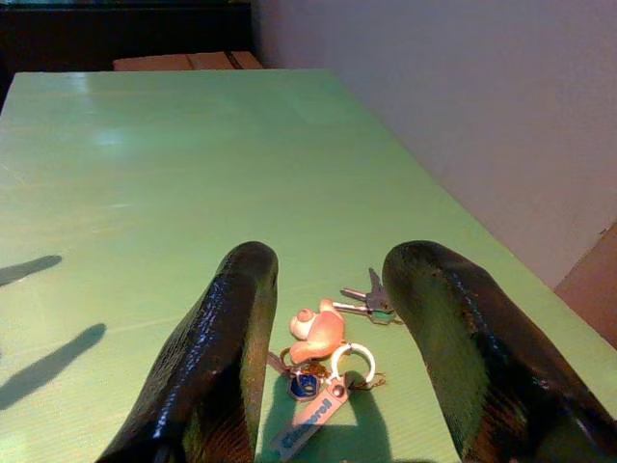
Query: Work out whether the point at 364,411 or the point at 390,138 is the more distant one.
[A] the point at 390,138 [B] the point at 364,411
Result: [A]
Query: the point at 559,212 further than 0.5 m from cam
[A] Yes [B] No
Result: [B]
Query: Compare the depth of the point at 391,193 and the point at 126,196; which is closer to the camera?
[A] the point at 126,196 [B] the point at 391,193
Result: [A]
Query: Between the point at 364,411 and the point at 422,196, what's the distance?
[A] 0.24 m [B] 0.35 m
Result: [A]
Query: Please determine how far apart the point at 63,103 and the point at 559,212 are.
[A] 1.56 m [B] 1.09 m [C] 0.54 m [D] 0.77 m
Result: [C]
